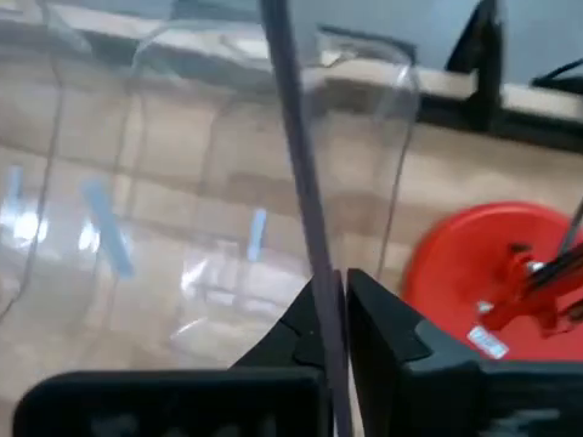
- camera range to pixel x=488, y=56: 27.5 centimetres
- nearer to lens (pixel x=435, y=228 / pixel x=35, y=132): pixel x=435, y=228
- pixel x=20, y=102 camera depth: 38.5 centimetres
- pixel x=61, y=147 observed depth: 37.5 centimetres
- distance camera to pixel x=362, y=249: 31.9 centimetres
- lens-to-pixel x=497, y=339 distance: 27.2 centimetres
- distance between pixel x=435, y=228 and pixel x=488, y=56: 12.9 centimetres
